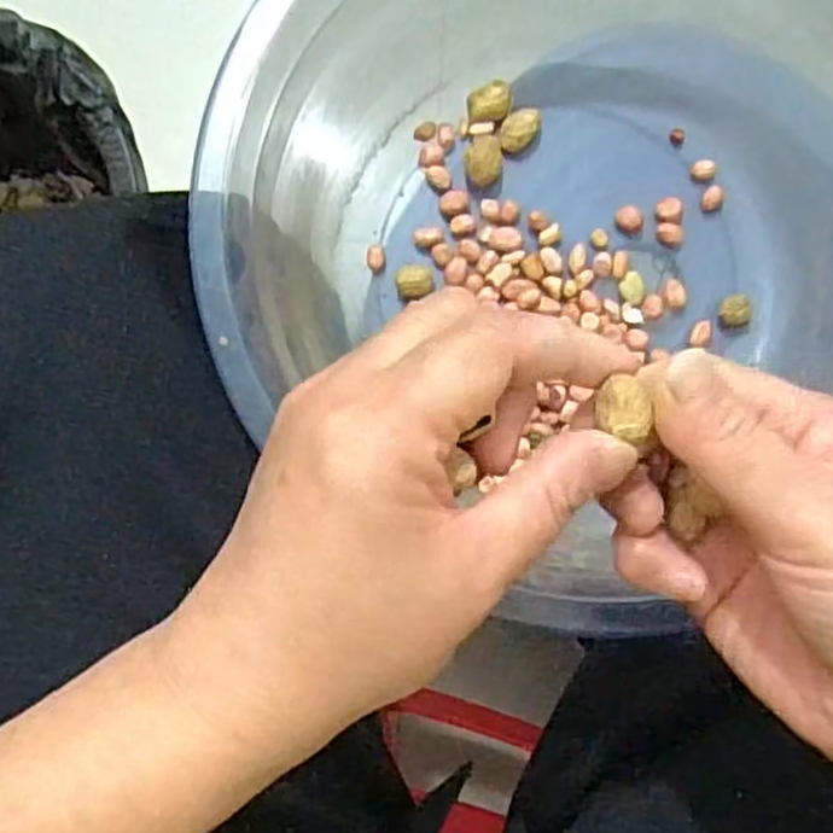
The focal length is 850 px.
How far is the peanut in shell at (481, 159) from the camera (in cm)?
42.7
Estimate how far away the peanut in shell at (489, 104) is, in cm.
43.0
